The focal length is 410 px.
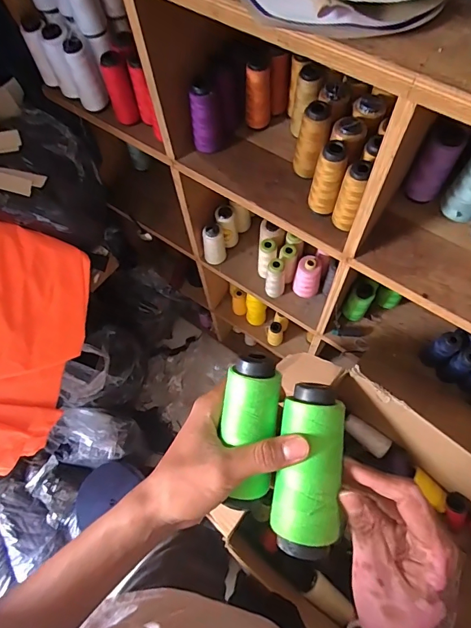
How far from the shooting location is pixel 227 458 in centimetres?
28.4

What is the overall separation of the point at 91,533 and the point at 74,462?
107.1cm

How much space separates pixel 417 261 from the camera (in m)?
0.588

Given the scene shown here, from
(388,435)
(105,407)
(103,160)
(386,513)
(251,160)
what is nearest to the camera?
(386,513)

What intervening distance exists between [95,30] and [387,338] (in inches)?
30.57

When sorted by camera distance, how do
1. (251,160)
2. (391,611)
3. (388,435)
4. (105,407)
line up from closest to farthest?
(391,611), (251,160), (388,435), (105,407)

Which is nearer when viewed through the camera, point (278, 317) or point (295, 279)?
point (295, 279)

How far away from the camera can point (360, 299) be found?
0.806 m

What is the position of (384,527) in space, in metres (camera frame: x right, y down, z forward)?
(0.114, 0.163, 0.310)

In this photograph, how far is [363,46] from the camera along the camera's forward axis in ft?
1.156

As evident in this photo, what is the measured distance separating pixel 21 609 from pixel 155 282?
39.22 inches

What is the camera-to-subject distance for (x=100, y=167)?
96.2 centimetres

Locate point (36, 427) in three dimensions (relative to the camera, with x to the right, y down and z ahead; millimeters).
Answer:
(-492, 281, 1002)

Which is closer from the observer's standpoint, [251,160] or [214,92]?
[214,92]

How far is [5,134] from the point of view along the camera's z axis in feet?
2.438

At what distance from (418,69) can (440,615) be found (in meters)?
0.403

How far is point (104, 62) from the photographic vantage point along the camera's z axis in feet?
2.040

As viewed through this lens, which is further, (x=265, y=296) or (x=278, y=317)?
(x=278, y=317)

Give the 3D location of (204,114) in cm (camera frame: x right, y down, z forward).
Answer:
(-4.8, -30.7, 62.3)

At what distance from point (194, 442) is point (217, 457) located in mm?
28

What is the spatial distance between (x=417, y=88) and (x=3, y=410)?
945mm

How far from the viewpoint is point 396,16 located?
325 mm

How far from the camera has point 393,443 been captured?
871 millimetres
